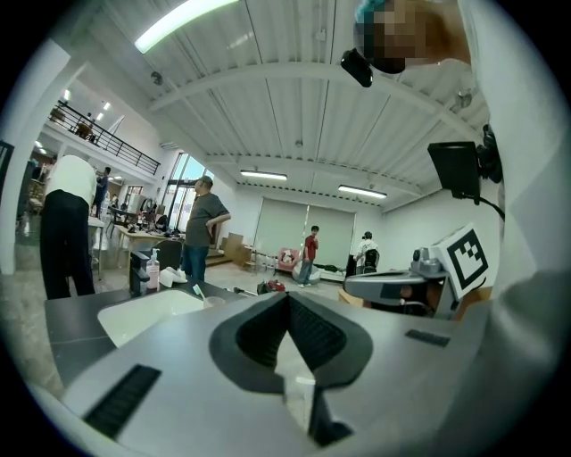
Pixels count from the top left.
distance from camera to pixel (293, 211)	4.482 meters
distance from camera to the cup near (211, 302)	0.401 meters
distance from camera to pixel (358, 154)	2.087 meters
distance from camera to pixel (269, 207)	4.561 meters
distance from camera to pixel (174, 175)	4.695 meters
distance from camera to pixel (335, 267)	4.181 meters
